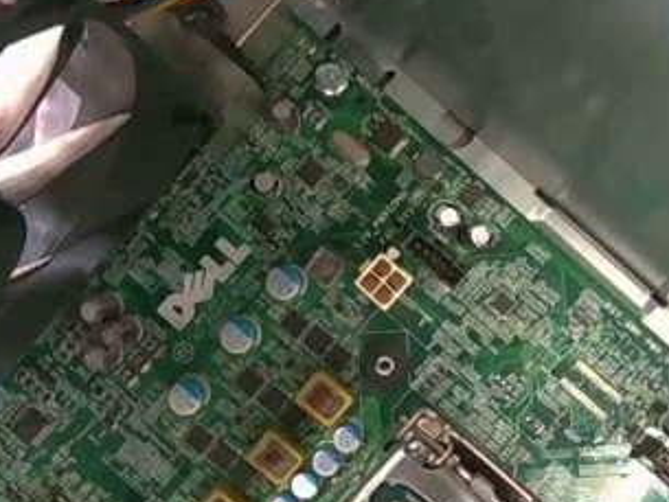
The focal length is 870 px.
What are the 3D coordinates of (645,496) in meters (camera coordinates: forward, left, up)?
(0.209, -0.077, -0.061)

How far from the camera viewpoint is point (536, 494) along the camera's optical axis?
0.21 meters

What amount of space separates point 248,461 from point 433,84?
0.333ft

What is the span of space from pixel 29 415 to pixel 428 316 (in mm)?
100

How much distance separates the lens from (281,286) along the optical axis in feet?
0.68

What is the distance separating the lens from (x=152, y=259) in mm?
215

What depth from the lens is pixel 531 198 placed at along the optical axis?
218mm

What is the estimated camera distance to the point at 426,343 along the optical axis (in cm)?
21.2

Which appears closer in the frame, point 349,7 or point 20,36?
point 20,36

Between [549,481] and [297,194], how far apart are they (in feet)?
0.31

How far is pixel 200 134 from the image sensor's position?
0.506 feet

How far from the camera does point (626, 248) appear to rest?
201 millimetres

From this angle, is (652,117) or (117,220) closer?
(652,117)

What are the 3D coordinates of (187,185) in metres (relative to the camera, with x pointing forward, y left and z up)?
(0.215, 0.035, 0.016)

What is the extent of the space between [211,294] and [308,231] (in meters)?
0.03

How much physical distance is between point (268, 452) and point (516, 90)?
0.10 metres

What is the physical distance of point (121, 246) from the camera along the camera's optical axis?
21.5 cm

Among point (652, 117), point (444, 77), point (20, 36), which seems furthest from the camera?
point (444, 77)

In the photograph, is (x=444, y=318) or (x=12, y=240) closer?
(x=12, y=240)

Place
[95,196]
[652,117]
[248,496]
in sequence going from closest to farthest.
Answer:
[652,117] → [95,196] → [248,496]

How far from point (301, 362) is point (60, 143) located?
0.09 meters

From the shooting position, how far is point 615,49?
107mm

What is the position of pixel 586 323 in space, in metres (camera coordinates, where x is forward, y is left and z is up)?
(0.210, -0.062, -0.018)
